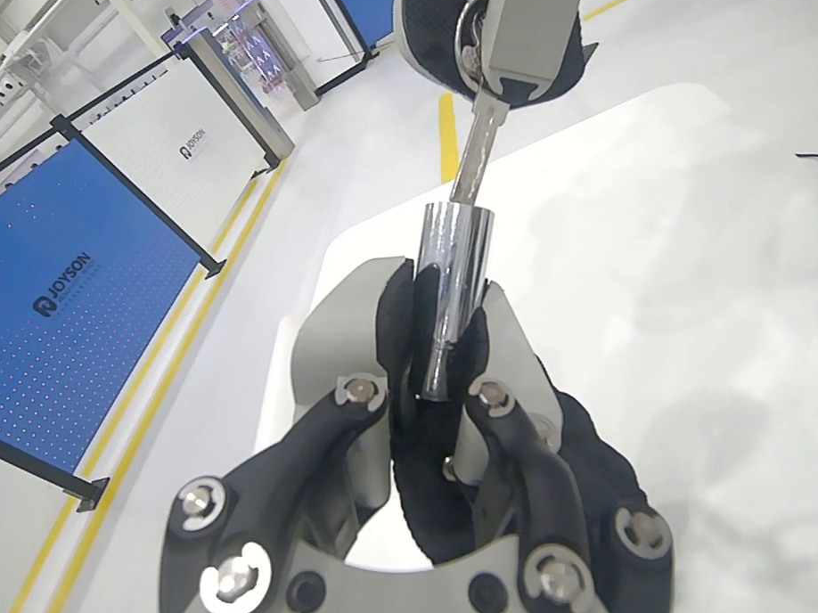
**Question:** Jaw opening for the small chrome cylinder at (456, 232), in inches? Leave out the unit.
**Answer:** 0.6

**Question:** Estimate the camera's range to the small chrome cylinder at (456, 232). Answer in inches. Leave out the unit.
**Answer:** 4.3

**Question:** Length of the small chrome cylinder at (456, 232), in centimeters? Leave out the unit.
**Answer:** 5.1

